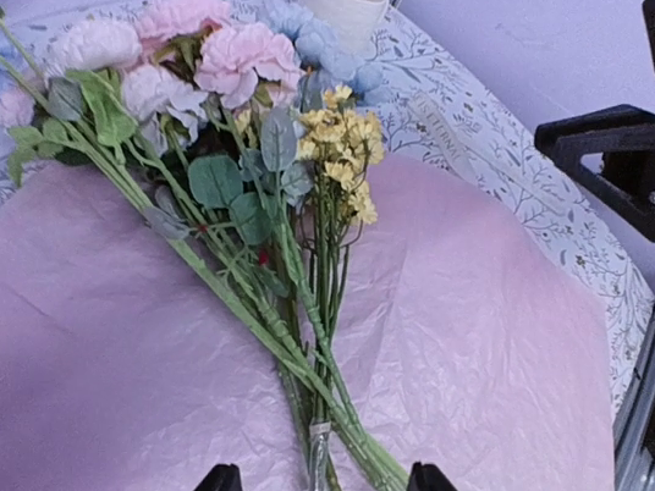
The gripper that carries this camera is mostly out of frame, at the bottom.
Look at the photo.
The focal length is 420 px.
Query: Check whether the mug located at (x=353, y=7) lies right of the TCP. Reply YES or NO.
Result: YES
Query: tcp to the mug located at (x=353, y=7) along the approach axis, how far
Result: 405 mm more.
